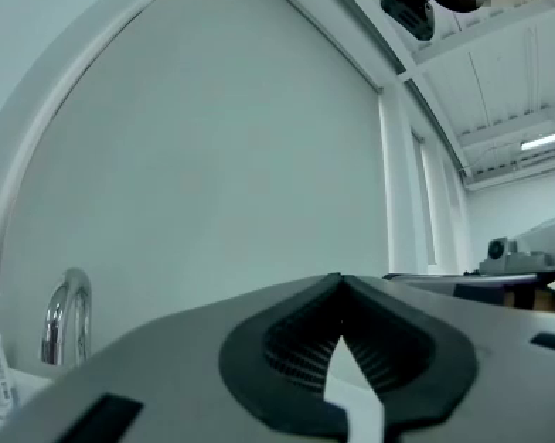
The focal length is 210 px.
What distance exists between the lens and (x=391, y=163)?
1.237 meters

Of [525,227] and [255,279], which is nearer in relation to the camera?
[255,279]

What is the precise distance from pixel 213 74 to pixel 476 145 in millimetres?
3193

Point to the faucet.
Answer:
(64, 317)

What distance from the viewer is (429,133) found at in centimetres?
179.5

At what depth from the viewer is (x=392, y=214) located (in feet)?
3.904

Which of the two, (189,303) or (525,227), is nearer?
(189,303)

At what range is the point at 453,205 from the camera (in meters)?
2.186

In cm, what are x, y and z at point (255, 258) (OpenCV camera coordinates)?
(-6.6, 11.0, 66.8)

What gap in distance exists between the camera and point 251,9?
2.278ft

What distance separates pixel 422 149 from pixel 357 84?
4.292 feet

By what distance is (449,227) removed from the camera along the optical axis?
1.658m

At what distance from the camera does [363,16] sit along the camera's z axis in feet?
3.104

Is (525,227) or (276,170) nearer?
(276,170)

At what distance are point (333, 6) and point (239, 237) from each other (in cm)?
134.6

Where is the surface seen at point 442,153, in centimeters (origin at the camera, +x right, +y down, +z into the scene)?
(207.4, -80.0, 208.4)

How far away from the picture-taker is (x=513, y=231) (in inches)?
93.71

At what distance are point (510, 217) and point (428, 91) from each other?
3.213m
